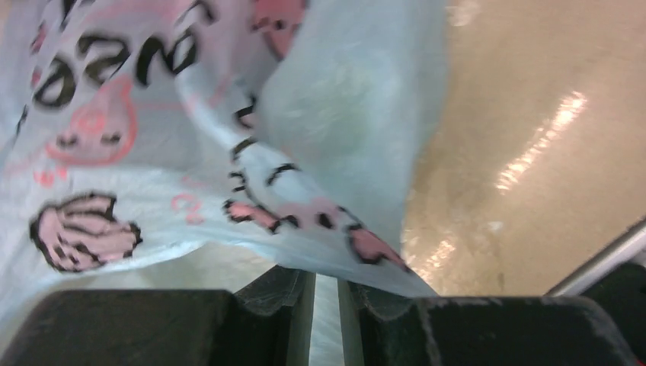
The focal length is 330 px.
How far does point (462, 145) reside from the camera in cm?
22.6

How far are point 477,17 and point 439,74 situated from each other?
0.038 meters

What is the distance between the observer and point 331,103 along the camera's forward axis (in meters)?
0.186

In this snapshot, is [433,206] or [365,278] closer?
[365,278]

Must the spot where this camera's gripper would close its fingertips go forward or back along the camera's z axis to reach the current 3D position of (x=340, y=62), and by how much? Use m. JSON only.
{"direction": "forward", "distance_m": 0.033}

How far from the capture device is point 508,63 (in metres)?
0.203

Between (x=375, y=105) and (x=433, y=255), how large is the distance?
0.132 meters

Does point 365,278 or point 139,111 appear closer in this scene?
point 365,278

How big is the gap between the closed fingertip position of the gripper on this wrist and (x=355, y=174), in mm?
58

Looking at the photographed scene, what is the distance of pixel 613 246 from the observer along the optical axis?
21.6 centimetres

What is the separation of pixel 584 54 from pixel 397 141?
11.9 centimetres

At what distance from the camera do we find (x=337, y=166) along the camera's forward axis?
0.621 ft

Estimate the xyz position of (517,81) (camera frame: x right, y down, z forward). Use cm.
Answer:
(11.7, -6.6, 20.4)

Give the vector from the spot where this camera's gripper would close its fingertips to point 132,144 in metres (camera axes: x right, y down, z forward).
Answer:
(-0.093, -0.047, 0.010)

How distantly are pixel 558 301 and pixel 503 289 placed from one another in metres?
0.250

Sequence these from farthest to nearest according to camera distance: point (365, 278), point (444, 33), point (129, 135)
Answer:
1. point (444, 33)
2. point (129, 135)
3. point (365, 278)

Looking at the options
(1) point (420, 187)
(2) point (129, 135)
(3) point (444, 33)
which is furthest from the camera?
(1) point (420, 187)

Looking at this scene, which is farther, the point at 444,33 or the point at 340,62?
the point at 444,33

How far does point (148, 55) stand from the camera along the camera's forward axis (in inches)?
6.27

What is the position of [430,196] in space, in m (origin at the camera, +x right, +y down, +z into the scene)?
(0.075, 0.006, 0.244)

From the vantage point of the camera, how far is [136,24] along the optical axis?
15.9 centimetres

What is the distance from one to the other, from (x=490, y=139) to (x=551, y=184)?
5.0 cm

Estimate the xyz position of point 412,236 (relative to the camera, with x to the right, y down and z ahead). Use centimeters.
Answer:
(6.5, 3.8, 25.8)

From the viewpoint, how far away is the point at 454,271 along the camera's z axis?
257 mm

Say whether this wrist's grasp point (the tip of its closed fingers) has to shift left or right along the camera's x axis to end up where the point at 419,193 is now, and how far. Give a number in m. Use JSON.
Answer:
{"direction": "right", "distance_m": 0.069}

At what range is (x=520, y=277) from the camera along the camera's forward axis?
0.794ft
